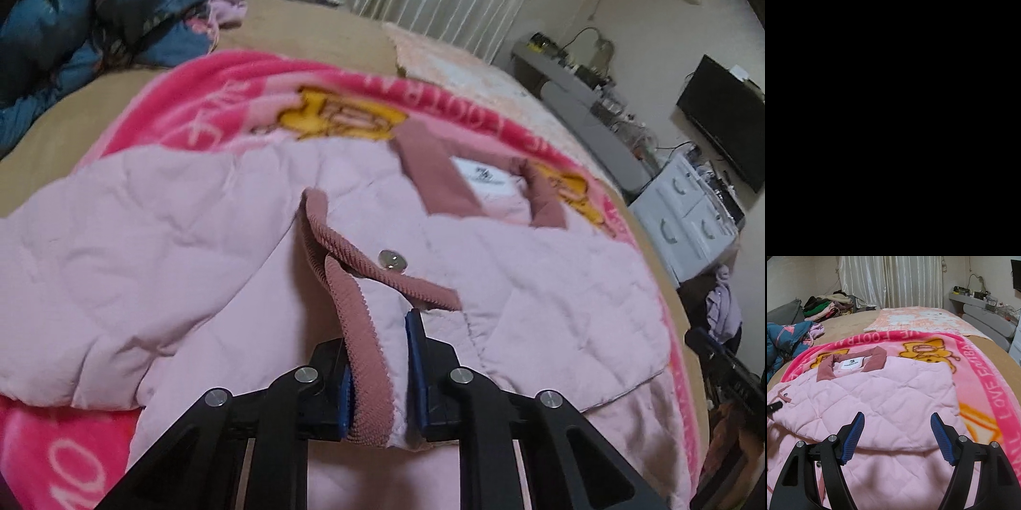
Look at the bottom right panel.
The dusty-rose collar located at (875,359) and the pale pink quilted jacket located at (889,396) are 162 millimetres apart.
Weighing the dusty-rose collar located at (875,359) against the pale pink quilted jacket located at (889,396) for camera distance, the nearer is the pale pink quilted jacket.
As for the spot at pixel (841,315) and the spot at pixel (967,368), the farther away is the spot at pixel (841,315).
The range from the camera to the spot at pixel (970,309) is 1375 millimetres.
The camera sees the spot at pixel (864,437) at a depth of 158 millimetres.
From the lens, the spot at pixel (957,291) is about 1723 millimetres away.
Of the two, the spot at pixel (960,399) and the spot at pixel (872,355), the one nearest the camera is the spot at pixel (960,399).
